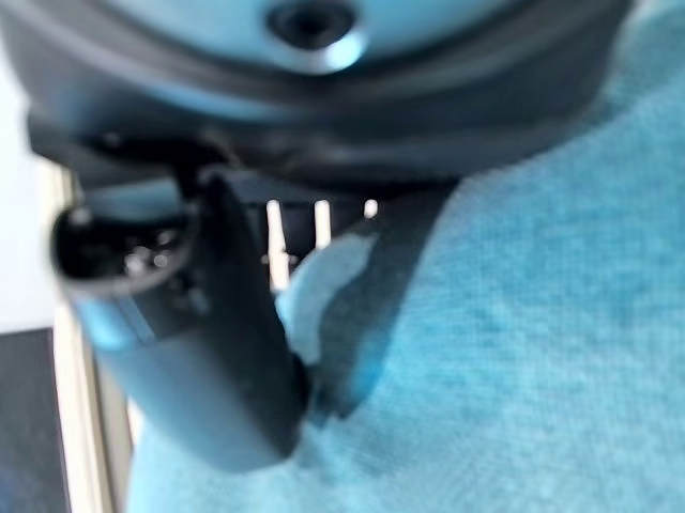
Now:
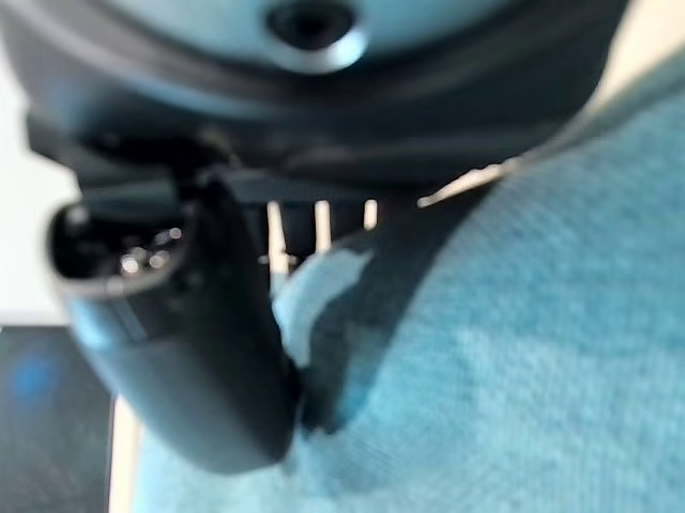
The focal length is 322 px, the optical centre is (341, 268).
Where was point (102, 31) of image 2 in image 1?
on the gripper
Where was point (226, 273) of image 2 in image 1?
on the gripper
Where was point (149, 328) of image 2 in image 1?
on the gripper
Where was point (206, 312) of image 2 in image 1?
on the gripper
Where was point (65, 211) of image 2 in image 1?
on the gripper
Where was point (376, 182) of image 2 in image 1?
on the gripper
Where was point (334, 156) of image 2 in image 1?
on the gripper
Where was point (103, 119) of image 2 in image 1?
on the gripper
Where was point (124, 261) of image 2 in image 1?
moved
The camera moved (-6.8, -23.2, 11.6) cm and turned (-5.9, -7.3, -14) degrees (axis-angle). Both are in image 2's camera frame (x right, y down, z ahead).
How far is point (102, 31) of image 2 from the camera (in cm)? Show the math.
Same point in image 1: it moves with the camera, so can't triangulate
Depth by eye ~ 4.1 cm
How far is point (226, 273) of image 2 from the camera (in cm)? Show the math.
Same point in image 1: it moves with the camera, so can't triangulate
Depth by eye ~ 6.4 cm
